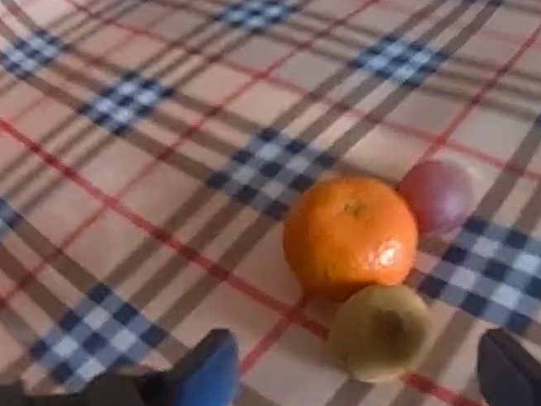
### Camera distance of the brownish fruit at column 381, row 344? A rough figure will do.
17 cm

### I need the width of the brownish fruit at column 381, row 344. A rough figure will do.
3 cm

